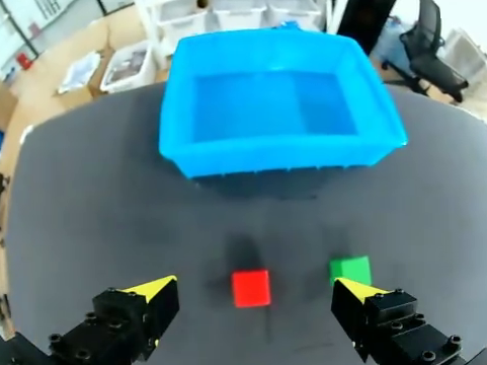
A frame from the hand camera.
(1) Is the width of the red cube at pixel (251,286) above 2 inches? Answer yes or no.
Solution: no
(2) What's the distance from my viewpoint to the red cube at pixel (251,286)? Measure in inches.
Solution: It's 6.8 inches away.
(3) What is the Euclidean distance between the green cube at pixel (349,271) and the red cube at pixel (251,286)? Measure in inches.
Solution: 3.6 inches
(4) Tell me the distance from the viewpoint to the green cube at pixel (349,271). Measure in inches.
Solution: I'd estimate 7.0 inches.
